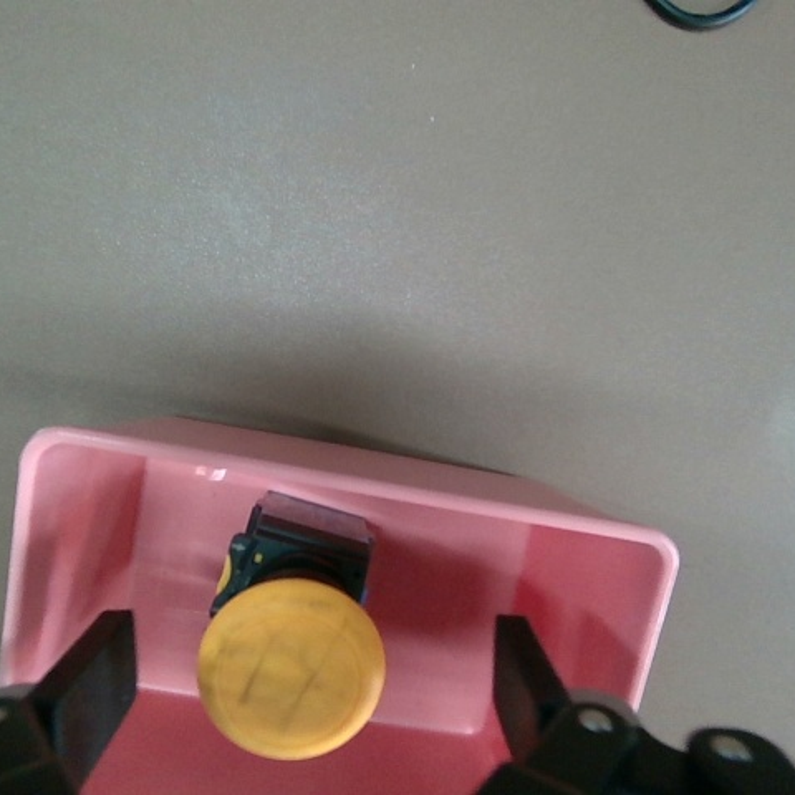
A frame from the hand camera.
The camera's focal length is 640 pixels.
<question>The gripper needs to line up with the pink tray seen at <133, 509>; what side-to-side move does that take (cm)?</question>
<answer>5.9 cm left.</answer>
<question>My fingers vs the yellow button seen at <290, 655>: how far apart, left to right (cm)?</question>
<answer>0.4 cm left.</answer>
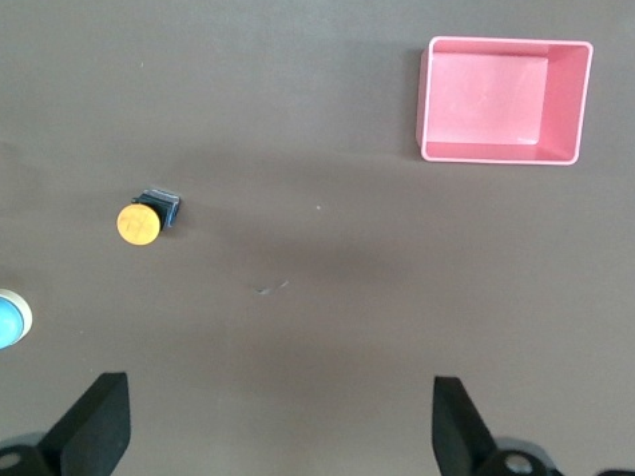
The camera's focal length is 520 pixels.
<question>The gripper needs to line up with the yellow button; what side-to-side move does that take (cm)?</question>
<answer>14.9 cm left.</answer>
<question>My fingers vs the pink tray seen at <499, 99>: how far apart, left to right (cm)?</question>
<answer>19.5 cm right.</answer>
